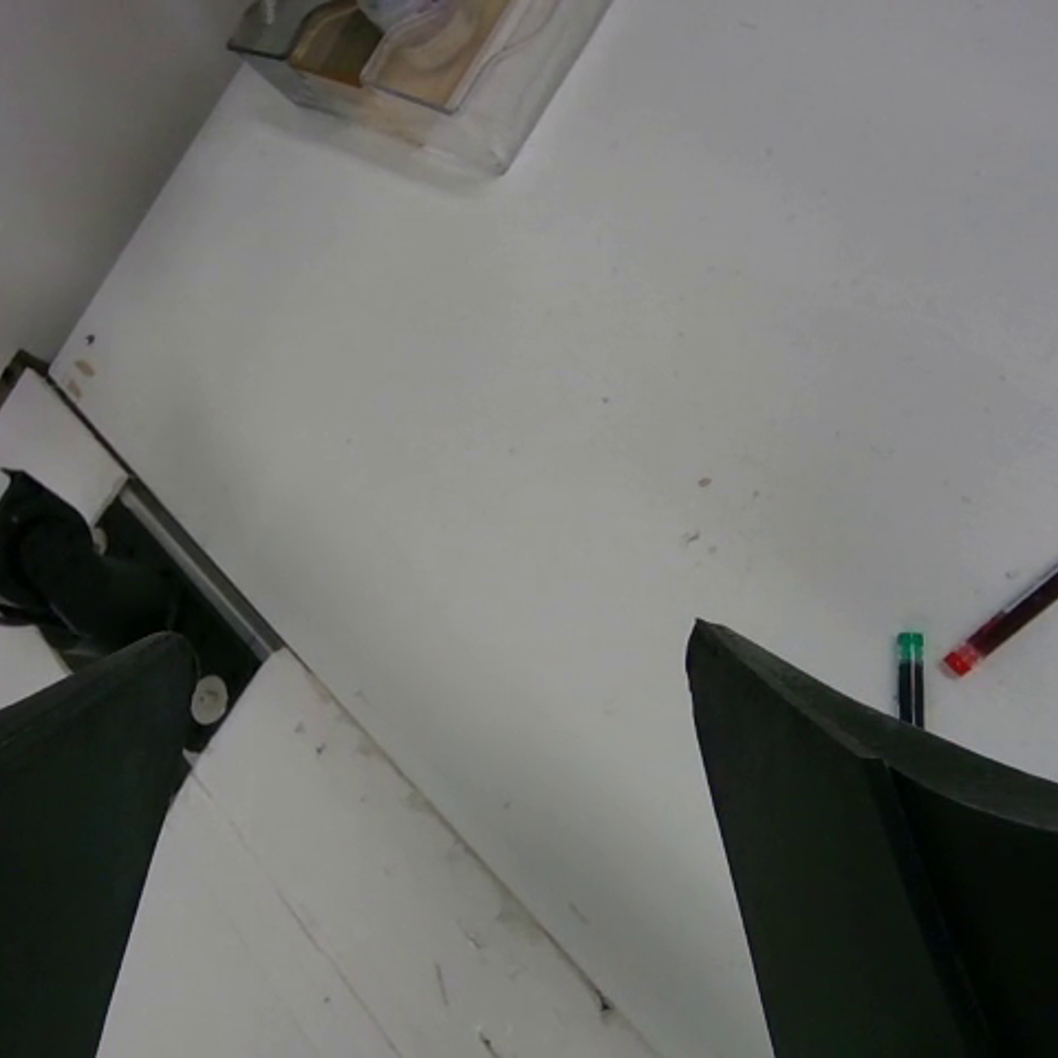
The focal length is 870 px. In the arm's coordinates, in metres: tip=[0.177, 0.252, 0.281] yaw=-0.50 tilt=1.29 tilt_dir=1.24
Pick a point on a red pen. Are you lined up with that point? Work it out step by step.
Red pen: at (990, 644)
Where the gripper would land if it went straight down: (775, 773)
Error right in the picture ≈ 0.087 m
Error up in the picture ≈ 0.041 m
Picture right, in the arm's axes = (cos(yaw), sin(yaw)) = (cos(-0.50), sin(-0.50)) = (0.878, -0.479)
Picture up, in the arm's axes = (-sin(yaw), cos(yaw)) = (0.479, 0.878)
Move = error right × picture right + error up × picture up = 0.087 × (0.878, -0.479) + 0.041 × (0.479, 0.878) = (0.096, -0.006) m
Target = tip + move = (0.177, 0.252) + (0.096, -0.006) = (0.273, 0.246) m
Length of the move = √(0.096² + (-0.006)²) = 0.096 m
Lined up (within 0.02 m)? 0.096 ≥ 0.02, so no
